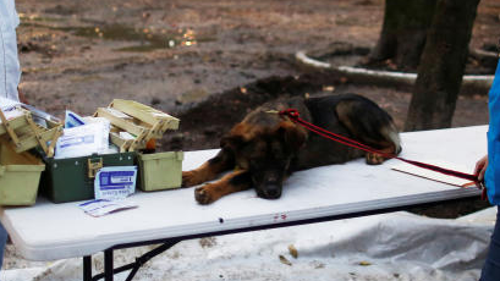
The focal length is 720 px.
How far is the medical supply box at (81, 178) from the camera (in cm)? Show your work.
Edges: (42, 174), (136, 165)
True size ≈ 39.9 cm
Size in the image = √((136 − 42)² + (174 − 165)²) = 94 px
Depth = focal length × true size / size in the image = 720 × 39.9 / 94 = 305.6 cm
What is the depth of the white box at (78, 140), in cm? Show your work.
Edges: (56, 143), (109, 143)
True size ≈ 23.2 cm
Size in the image = 109 − 56 = 53 px
Depth = focal length × true size / size in the image = 720 × 23.2 / 53 = 315.2 cm
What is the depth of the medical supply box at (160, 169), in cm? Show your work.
Edges: (138, 171), (183, 171)
True size ≈ 20.3 cm
Size in the image = 183 − 138 = 45 px
Depth = focal length × true size / size in the image = 720 × 20.3 / 45 = 324.8 cm
